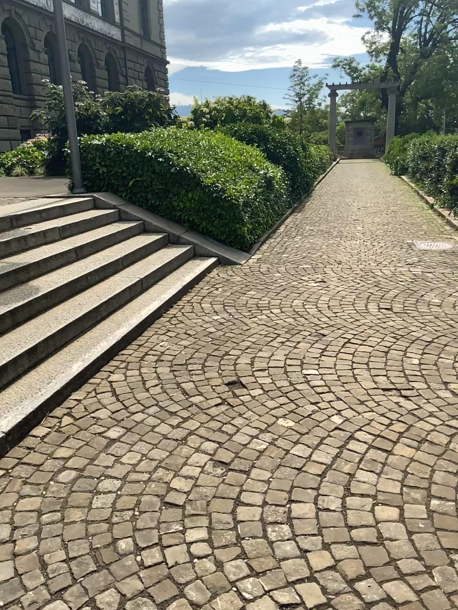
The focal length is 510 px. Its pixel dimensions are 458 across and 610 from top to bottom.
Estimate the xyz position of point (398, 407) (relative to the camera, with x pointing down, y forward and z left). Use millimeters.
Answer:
(614, 2852, -957)

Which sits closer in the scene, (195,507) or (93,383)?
(195,507)

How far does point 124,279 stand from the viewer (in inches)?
190

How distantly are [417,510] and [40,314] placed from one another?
9.10 ft

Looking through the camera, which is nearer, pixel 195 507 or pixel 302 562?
pixel 302 562

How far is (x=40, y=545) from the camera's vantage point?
1940mm

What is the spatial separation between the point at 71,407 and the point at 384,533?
5.96 ft

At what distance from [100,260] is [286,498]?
11.3ft

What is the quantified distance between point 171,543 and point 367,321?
2.82 m

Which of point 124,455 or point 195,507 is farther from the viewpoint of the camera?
point 124,455

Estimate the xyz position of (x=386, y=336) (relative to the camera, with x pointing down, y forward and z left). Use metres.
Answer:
(0.29, 3.92, -1.22)

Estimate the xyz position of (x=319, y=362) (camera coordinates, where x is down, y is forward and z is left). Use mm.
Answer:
(438, 3479, -628)

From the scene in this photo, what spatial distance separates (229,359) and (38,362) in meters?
1.26

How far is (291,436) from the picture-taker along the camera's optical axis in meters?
2.62

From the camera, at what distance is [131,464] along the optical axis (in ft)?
7.96

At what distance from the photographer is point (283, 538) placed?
1.94 metres

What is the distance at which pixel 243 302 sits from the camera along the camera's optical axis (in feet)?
16.1

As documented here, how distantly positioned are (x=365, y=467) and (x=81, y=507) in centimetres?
127

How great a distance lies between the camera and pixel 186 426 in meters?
2.75

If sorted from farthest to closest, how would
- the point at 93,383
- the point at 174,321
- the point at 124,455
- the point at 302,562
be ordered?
the point at 174,321
the point at 93,383
the point at 124,455
the point at 302,562

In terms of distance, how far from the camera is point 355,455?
2439mm

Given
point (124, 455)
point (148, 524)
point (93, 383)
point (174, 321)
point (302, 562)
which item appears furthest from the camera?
point (174, 321)

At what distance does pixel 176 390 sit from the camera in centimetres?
314
